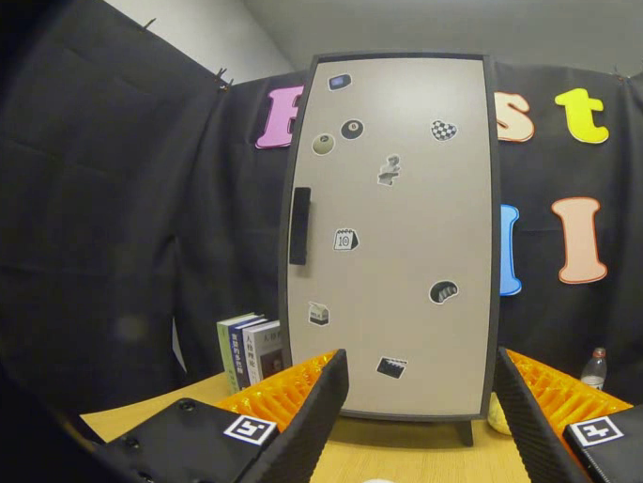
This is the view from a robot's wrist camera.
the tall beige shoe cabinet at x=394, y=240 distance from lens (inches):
19.4
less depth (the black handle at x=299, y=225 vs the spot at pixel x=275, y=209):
black handle at x=299, y=225
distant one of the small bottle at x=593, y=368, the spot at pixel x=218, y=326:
spot at pixel x=218, y=326
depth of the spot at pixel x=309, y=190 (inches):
20.7
